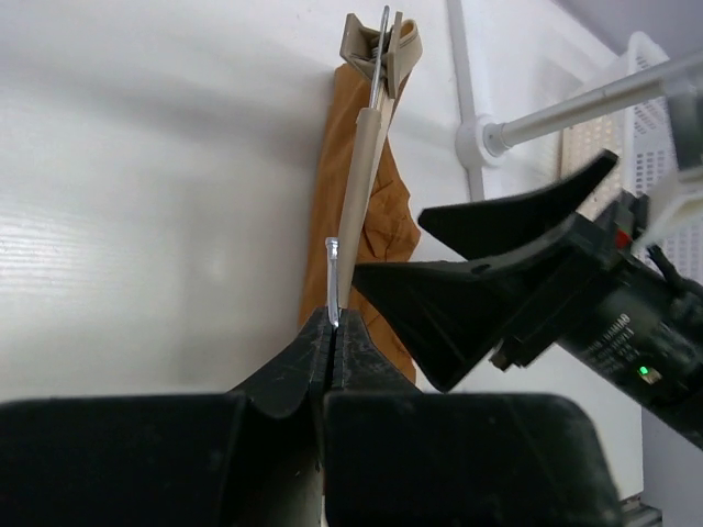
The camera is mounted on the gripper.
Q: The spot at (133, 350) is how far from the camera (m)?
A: 0.270
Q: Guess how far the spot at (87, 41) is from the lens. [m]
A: 0.265
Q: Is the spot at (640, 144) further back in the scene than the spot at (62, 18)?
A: Yes
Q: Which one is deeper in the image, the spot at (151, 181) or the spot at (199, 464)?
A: spot at (151, 181)
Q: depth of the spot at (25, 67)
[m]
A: 0.247
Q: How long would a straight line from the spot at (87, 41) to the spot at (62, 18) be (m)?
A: 0.016
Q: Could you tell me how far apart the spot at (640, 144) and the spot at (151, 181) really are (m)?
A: 0.721
